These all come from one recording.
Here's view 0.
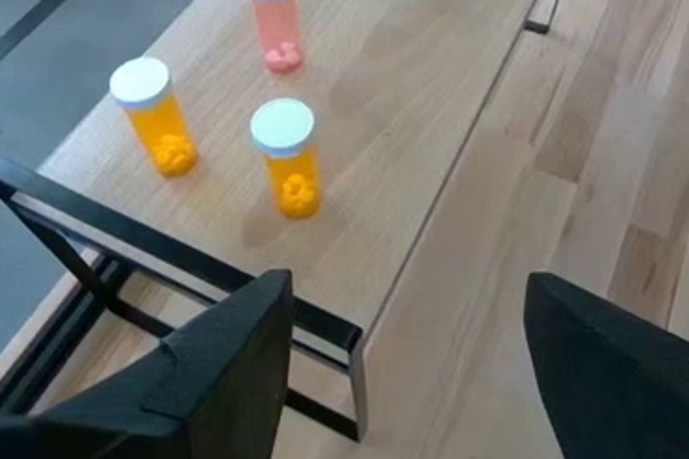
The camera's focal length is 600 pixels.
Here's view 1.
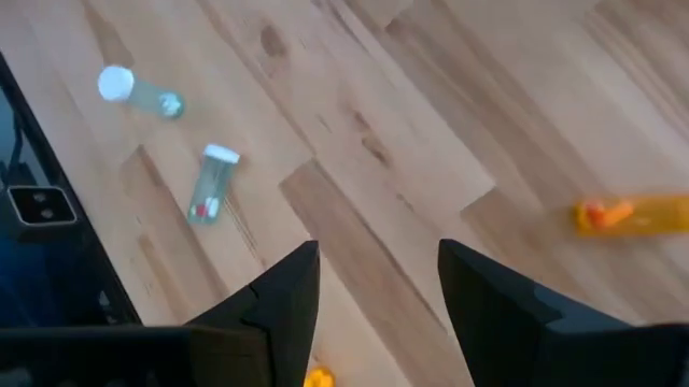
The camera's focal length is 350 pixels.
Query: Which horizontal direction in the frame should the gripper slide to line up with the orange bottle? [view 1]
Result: Right.
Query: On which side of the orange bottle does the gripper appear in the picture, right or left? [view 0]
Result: Right.
